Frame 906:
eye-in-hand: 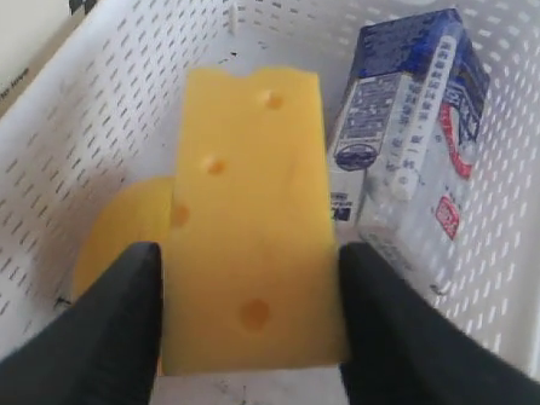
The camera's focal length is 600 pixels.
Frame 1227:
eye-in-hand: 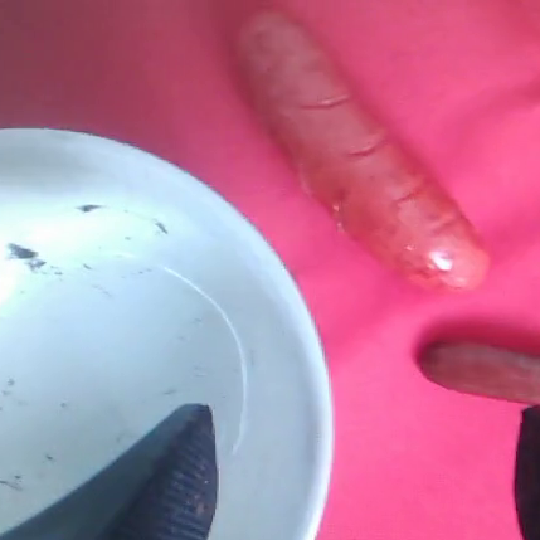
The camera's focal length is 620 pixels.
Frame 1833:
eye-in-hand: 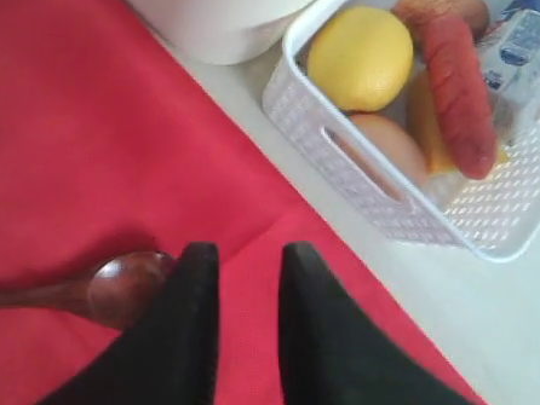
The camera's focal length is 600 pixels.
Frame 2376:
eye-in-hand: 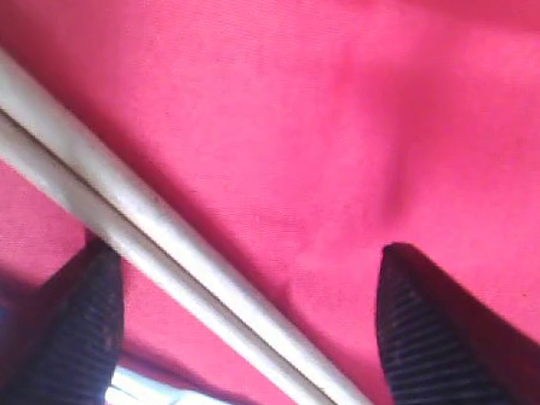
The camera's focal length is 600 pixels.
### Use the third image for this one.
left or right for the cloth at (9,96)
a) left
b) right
a

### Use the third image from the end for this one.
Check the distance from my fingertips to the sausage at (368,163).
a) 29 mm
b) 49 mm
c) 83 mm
c

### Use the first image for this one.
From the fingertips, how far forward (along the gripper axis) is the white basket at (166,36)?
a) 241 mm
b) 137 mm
b

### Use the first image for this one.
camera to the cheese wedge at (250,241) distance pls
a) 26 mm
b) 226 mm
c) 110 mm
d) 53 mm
c

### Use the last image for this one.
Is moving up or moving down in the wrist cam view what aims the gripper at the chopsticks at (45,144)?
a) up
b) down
a

